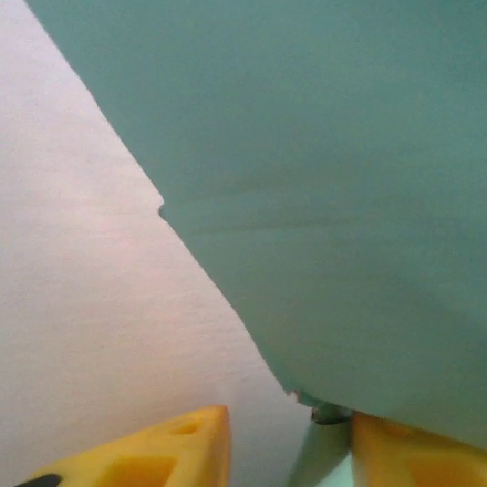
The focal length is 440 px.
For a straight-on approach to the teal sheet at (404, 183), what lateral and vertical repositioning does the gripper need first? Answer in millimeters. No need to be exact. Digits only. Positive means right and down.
12, -58
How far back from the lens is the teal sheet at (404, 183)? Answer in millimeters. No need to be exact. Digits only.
51
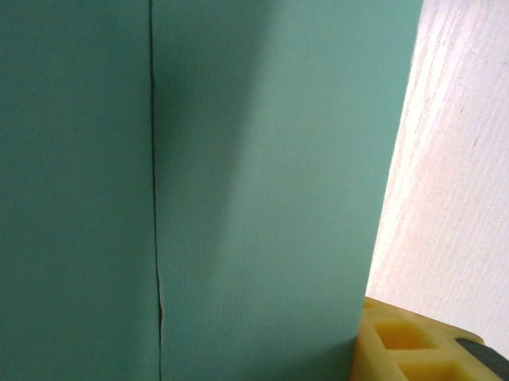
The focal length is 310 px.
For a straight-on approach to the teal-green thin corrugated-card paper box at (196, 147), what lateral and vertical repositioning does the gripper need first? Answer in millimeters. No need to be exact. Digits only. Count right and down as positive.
-11, -55
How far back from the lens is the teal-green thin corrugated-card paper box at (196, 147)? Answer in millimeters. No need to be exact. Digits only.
55
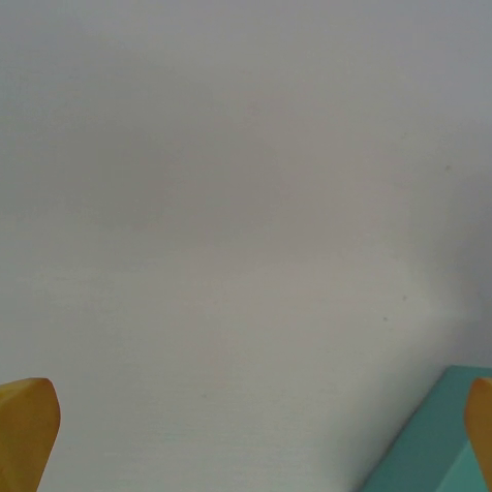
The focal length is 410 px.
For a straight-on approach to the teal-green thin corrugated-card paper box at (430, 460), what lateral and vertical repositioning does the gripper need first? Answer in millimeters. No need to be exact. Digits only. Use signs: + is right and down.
80, 106
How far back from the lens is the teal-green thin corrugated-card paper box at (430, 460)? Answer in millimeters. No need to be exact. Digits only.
195
